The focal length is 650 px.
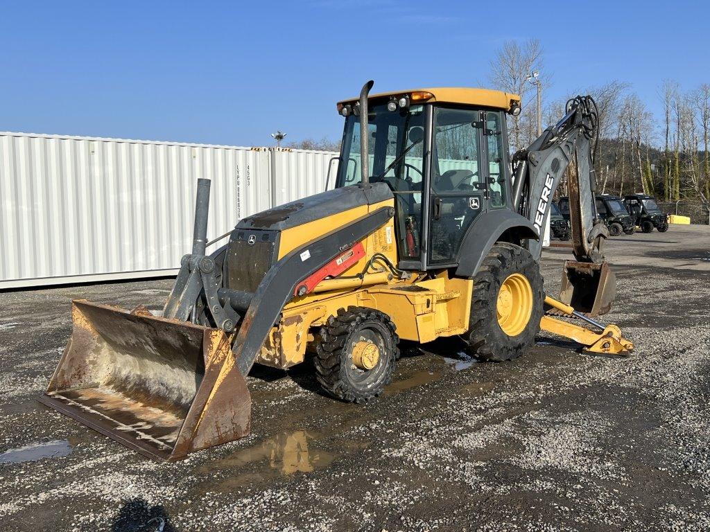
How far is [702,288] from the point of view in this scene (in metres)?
11.8

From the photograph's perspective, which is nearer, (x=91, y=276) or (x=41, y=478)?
(x=41, y=478)

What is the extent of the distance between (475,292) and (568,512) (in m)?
2.68

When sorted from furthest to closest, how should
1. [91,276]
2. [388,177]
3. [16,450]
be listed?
[91,276] → [388,177] → [16,450]

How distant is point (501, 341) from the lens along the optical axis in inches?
248

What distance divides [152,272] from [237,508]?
10604 millimetres

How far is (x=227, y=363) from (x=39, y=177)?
377 inches

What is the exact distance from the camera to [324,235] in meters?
5.35

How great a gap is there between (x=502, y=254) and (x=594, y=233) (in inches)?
80.3

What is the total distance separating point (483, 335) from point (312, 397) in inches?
67.8

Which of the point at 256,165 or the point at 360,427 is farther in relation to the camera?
the point at 256,165

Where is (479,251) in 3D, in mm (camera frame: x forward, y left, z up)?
(5980, -1150, 138)

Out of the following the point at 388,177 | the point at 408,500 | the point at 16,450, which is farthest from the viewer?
the point at 388,177

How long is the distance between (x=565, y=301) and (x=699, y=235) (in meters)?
23.9

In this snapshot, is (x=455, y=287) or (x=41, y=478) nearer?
(x=41, y=478)

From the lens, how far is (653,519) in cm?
349

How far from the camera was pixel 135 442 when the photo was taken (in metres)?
4.31

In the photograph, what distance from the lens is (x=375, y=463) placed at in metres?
4.22

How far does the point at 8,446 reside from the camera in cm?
462

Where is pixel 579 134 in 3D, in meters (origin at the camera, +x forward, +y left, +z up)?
(7.72, -2.68, 1.57)

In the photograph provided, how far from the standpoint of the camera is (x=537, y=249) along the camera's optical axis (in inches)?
286

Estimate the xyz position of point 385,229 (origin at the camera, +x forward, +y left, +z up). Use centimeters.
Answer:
(584, -28, 33)

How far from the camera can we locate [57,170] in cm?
1227
